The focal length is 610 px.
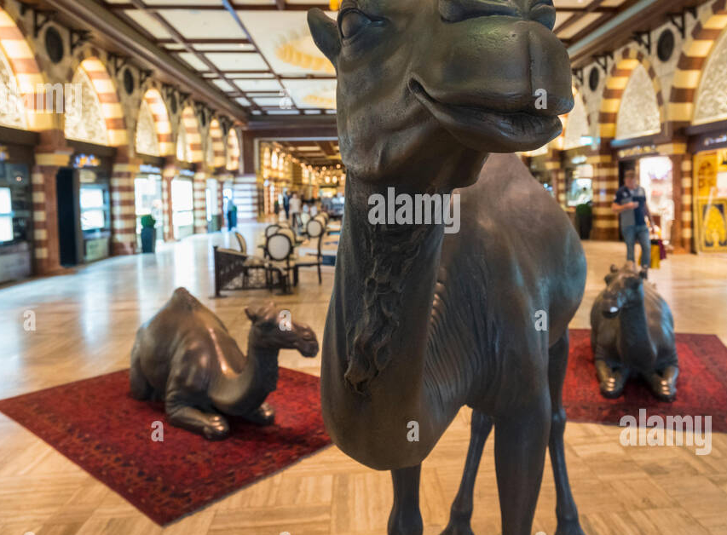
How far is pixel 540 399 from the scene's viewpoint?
70.9 inches

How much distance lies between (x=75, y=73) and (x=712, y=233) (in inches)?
685

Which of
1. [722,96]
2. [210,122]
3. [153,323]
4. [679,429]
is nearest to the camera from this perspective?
[679,429]

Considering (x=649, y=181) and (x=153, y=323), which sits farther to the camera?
(x=649, y=181)

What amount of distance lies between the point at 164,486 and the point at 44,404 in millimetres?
2182

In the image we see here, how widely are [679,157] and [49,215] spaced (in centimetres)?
1599

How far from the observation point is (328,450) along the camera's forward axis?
424 cm

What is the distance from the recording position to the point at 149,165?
22.4m

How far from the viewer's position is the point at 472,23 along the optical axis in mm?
864

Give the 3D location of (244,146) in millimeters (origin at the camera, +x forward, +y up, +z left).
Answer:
(36921, 7230, 7026)

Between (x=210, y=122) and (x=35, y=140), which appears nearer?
(x=35, y=140)

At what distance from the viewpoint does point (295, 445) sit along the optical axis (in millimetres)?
4301

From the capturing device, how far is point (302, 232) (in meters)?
20.4

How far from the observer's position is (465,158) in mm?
1035

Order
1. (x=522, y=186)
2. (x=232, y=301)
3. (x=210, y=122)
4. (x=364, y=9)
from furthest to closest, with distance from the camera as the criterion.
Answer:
(x=210, y=122), (x=232, y=301), (x=522, y=186), (x=364, y=9)

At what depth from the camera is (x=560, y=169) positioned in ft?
78.0

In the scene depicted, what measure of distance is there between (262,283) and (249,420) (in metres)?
7.55

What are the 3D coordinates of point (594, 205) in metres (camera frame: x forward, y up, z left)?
(20.13, 2.11, -7.90)

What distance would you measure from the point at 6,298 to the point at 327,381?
1194 cm

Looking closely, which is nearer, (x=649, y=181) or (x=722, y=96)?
(x=722, y=96)

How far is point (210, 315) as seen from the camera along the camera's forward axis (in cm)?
514

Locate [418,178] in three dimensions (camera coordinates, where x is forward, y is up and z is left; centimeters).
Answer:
(104, 15, -10)

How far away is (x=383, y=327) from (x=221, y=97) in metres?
28.3
